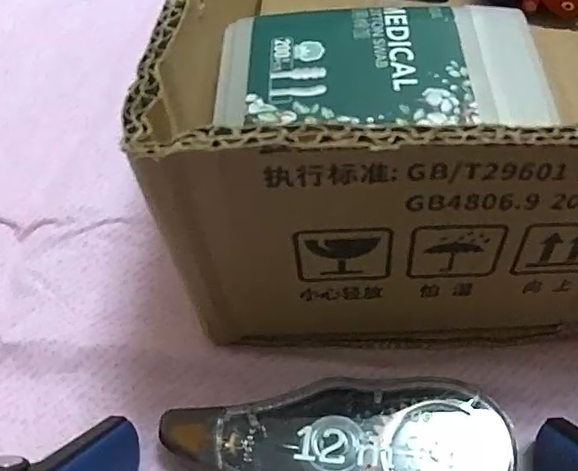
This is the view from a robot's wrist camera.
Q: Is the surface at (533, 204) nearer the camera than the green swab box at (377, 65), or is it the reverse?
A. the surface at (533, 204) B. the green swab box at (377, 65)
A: A
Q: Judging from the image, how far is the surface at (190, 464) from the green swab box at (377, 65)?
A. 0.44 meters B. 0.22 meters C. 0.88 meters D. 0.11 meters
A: D
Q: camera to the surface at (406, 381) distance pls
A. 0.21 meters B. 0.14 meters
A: B
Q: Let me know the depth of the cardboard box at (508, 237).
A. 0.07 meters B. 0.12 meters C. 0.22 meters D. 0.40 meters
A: B
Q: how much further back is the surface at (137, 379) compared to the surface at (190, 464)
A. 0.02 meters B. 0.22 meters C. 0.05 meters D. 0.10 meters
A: A
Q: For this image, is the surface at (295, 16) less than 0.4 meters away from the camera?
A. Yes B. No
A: A
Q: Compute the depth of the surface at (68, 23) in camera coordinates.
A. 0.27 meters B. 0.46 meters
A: A
